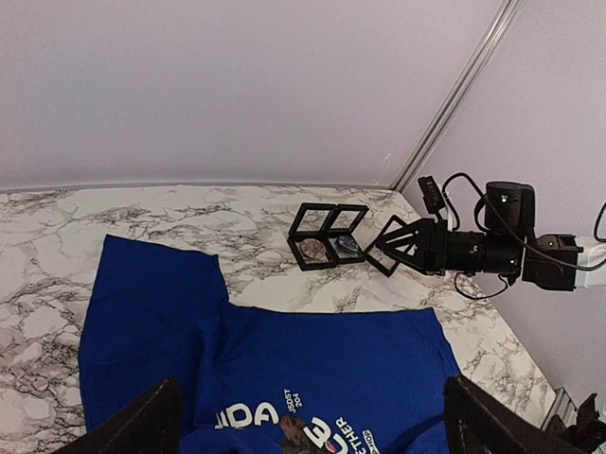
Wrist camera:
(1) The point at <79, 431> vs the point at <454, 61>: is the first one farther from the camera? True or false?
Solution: false
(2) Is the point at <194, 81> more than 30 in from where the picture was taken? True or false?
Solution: false
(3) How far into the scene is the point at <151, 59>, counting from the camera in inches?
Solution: 15.2 in
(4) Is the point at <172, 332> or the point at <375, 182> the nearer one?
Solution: the point at <172, 332>
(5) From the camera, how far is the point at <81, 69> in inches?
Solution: 13.2 in
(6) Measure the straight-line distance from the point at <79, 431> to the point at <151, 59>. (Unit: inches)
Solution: 19.1 in
